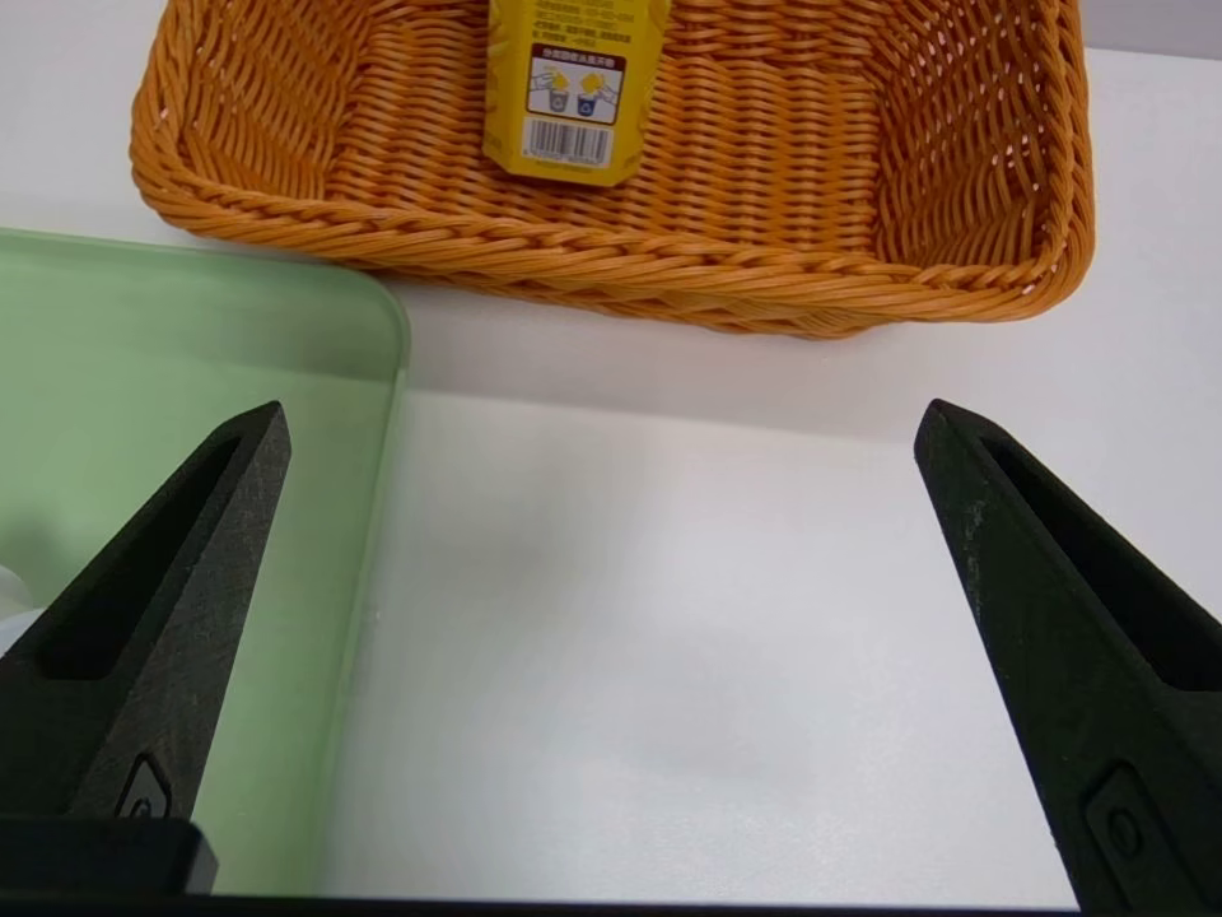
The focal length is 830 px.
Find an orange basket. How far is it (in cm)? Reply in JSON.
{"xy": [858, 192], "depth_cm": 33.7}
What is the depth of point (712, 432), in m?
0.319
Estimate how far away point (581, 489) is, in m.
0.311
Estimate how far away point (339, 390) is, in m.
0.322
